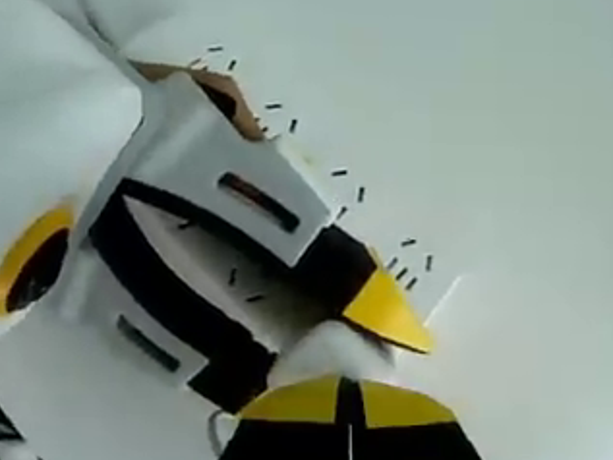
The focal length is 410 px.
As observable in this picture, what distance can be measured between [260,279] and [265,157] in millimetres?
78

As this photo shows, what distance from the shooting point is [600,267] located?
21.5cm

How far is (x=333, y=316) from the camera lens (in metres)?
0.135

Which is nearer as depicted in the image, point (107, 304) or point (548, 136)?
point (107, 304)

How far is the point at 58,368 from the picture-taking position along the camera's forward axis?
19.2 cm

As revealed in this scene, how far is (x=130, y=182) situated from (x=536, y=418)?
0.814 ft

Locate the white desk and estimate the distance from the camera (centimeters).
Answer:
[581,113], 22.5 centimeters

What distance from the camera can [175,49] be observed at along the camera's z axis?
0.689ft

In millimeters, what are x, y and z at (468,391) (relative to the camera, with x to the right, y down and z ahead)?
(88, 92, 204)

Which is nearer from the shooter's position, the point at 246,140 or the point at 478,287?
the point at 246,140

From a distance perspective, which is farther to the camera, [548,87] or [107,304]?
[548,87]

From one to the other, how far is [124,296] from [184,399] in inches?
3.64

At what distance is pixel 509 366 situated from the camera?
20.6 centimetres

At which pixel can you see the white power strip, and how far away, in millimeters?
(333,356), 128 millimeters

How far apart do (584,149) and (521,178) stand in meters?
0.062

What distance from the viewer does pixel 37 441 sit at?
7.32 inches

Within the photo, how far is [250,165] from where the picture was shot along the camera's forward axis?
0.382 feet

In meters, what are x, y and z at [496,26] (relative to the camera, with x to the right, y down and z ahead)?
(0.125, -0.137, 0.228)

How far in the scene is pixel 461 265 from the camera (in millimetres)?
210
